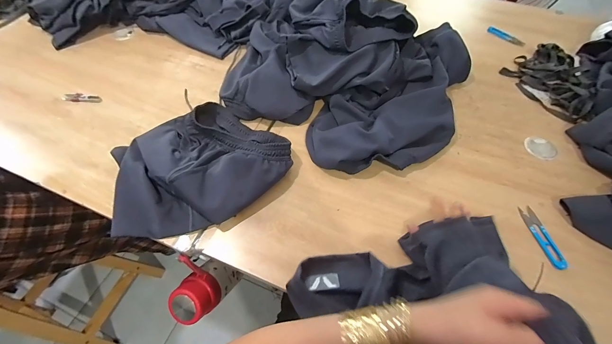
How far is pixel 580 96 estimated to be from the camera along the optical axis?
655mm

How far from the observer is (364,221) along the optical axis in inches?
20.46

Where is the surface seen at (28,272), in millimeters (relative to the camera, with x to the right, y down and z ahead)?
(-639, 231, 622)

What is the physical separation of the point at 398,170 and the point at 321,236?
22.2 cm

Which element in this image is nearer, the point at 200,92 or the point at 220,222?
the point at 220,222

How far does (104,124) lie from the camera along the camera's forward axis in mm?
653

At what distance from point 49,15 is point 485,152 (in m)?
1.252

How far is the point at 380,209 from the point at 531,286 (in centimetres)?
27.0

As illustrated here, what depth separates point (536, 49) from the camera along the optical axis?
31.31 inches

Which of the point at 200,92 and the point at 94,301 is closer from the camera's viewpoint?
the point at 200,92

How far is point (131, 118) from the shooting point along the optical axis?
2.169 ft

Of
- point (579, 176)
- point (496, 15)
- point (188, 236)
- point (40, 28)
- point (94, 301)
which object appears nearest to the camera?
point (188, 236)

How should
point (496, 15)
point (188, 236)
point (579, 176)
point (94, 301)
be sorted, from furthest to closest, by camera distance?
point (94, 301) > point (496, 15) > point (579, 176) > point (188, 236)

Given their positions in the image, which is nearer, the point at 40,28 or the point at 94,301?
the point at 40,28

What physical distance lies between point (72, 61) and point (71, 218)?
0.452 metres

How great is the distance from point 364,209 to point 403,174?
4.88 inches

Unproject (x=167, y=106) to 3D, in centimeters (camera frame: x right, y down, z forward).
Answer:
(-34.7, -16.3, 67.6)

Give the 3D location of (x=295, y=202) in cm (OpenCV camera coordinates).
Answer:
(-2.0, 6.1, 54.2)

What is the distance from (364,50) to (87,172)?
0.679 meters

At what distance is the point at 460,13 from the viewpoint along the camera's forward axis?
2.945ft

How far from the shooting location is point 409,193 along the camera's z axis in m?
0.555

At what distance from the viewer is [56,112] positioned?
0.675 m

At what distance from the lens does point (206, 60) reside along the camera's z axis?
2.575ft
